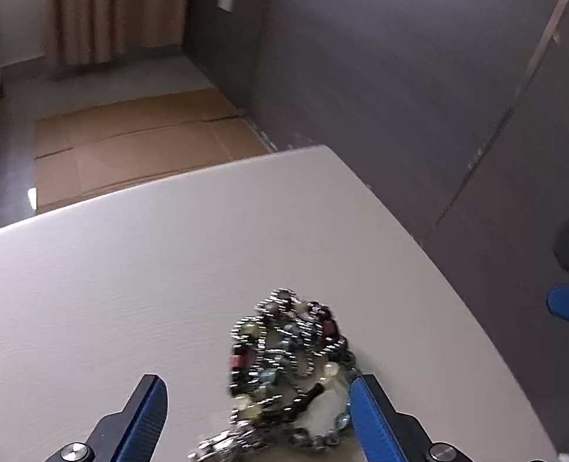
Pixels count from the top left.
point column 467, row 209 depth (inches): 22.1
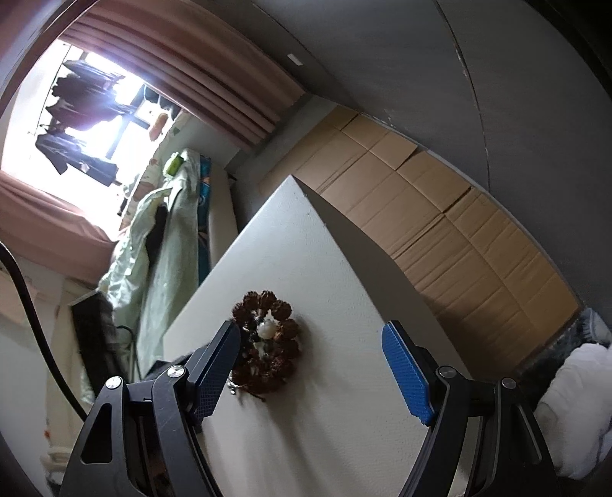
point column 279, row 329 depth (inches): 7.4
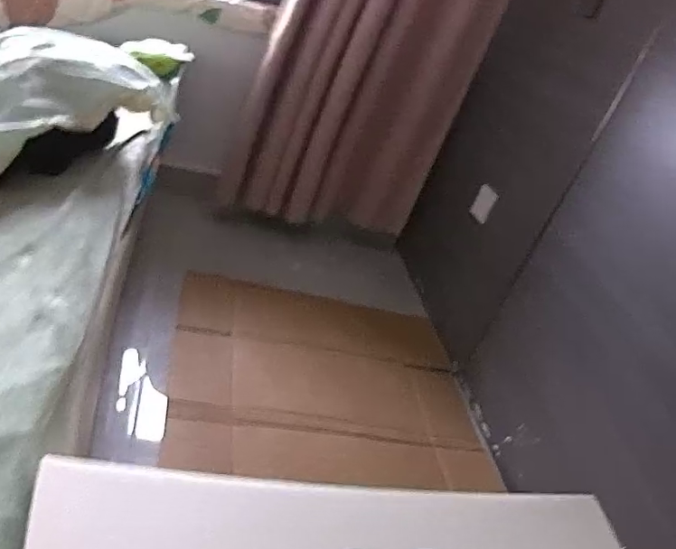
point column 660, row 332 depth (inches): 30.8
